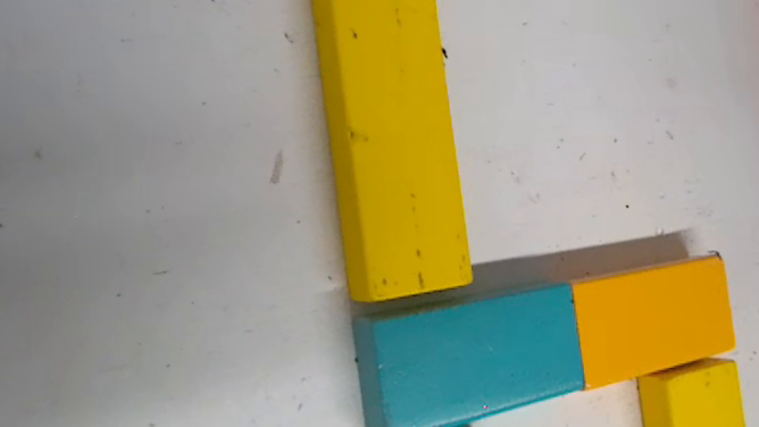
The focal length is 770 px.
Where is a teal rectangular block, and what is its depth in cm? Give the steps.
Position in the image: (470, 359)
Endpoints: (360, 383), (580, 348)
Span in the image = √((580 − 360)² + (383 − 348)²) = 223 px
Physical span ≈ 6.1 cm
Depth = focal length × physical span / span in the image = 770 × 6.1 / 223 = 21.1 cm
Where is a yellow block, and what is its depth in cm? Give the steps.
Position in the image: (380, 47)
Endpoints: (326, 112), (448, 97)
Span in the image = √((448 − 326)² + (112 − 97)²) = 123 px
Physical span ≈ 3.1 cm
Depth = focal length × physical span / span in the image = 770 × 3.1 / 123 = 19.4 cm
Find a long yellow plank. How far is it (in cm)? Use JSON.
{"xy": [691, 401], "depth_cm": 23.4}
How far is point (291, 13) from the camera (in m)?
0.196
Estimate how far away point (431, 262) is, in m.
0.195
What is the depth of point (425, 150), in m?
0.197
